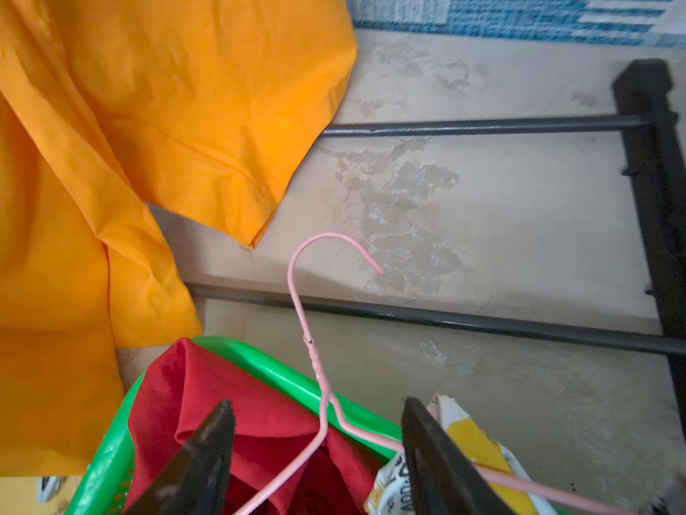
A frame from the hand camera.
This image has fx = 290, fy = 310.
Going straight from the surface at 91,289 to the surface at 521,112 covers 458 mm.
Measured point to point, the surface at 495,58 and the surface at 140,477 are 483 mm apart.
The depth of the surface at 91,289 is 248 mm.
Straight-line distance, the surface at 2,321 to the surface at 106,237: 87 mm.
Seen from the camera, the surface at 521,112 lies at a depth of 322 mm.
